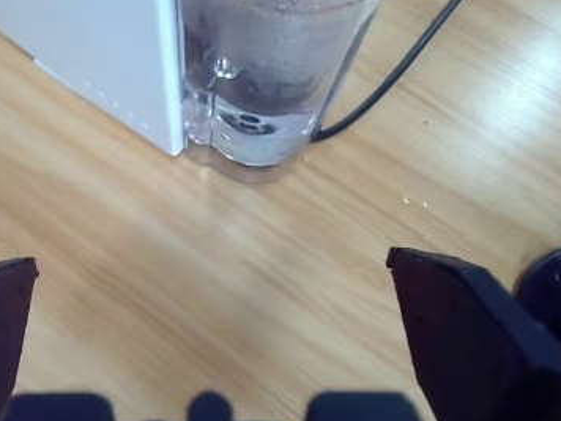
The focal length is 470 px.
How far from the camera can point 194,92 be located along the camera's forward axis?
0.258m

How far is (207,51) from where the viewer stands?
0.733 ft

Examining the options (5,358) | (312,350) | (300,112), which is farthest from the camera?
(312,350)

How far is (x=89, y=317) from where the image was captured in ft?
0.864

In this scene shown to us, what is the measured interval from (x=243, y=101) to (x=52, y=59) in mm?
149

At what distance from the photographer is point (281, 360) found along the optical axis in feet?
0.899

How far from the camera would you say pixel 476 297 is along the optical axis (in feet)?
0.300

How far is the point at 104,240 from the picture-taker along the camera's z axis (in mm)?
285

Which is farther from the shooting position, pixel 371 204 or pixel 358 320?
pixel 371 204

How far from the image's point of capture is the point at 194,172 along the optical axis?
31.5 centimetres

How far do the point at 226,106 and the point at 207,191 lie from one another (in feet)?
0.237

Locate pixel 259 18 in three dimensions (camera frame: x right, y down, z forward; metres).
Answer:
(-0.009, -0.072, 0.192)

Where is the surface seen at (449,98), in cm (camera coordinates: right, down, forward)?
(11.8, -7.7, 37.0)

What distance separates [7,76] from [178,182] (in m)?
0.145

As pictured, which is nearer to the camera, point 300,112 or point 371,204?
point 300,112

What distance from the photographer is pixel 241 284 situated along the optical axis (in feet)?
0.948

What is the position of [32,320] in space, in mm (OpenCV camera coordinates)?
(-148, 64, 257)

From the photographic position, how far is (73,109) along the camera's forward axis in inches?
12.52

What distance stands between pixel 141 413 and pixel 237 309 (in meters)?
0.084

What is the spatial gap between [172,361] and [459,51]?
30.6 centimetres

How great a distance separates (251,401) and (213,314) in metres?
0.056

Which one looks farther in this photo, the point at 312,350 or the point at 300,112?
the point at 312,350

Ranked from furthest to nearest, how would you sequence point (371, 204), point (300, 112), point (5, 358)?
1. point (371, 204)
2. point (300, 112)
3. point (5, 358)
